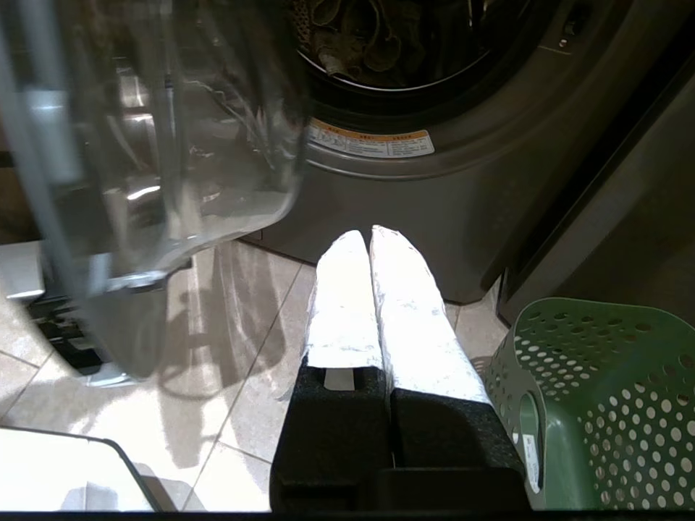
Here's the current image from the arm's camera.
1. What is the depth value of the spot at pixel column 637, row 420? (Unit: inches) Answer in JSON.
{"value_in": 28.7}
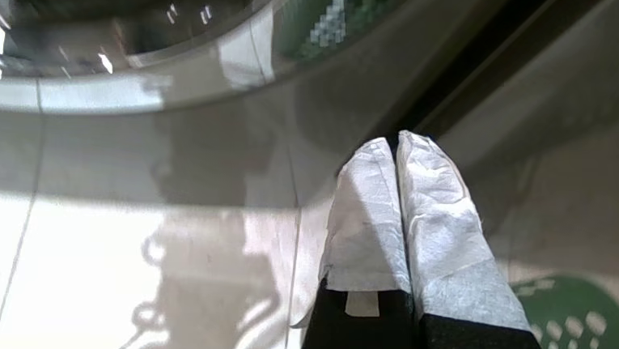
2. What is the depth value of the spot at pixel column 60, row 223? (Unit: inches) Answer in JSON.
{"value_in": 28.5}
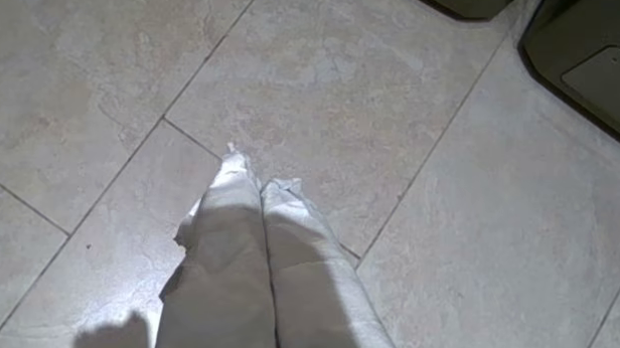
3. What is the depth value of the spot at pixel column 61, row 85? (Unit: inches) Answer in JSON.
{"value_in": 36.5}
